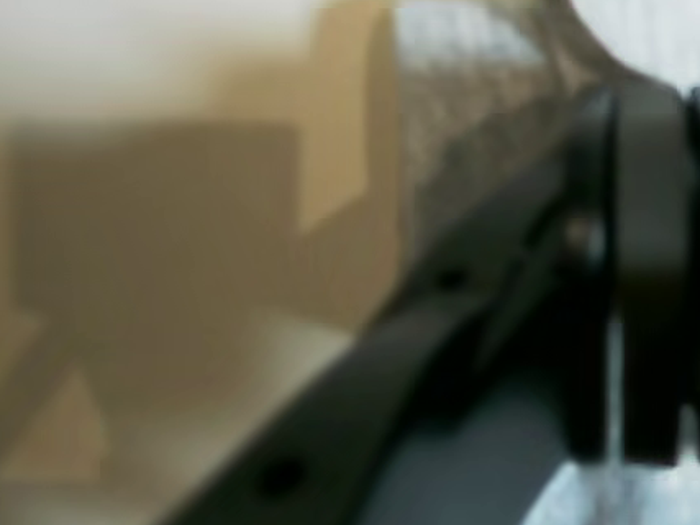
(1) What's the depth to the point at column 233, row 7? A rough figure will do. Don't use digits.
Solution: Fourteen centimetres.
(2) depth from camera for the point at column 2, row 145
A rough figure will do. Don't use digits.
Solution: Sixteen centimetres.
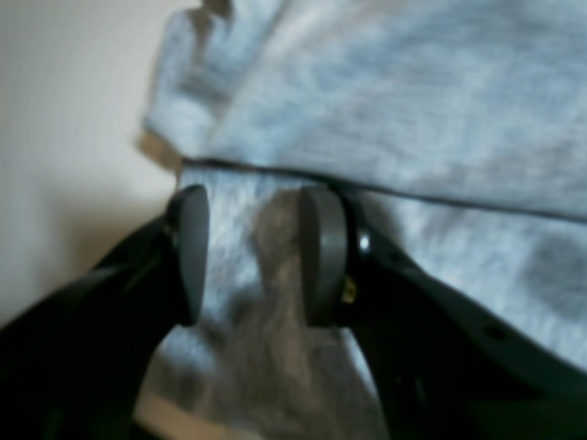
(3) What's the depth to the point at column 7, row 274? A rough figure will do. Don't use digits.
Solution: Seventeen centimetres.
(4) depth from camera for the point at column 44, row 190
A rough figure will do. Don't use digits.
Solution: Sixteen centimetres.
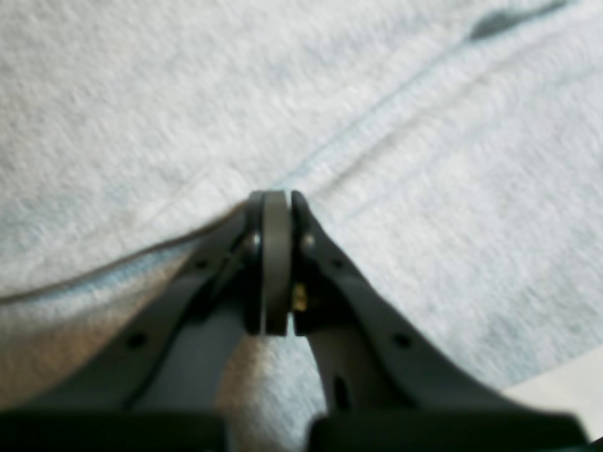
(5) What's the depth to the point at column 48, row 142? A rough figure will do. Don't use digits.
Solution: Thirteen centimetres.
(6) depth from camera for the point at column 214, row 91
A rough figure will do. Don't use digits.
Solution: Fifteen centimetres.
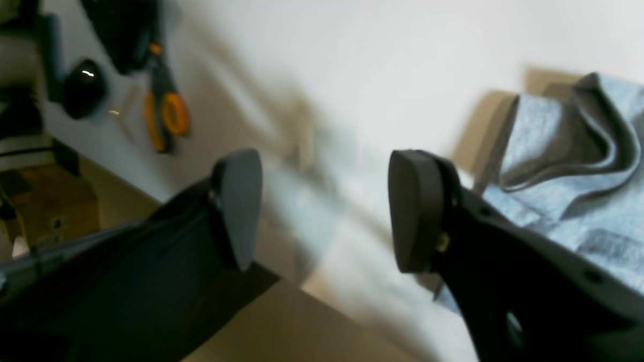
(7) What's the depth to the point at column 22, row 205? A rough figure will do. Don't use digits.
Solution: One hundred eighty-six centimetres.
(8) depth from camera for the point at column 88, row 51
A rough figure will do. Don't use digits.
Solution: Forty-two centimetres.
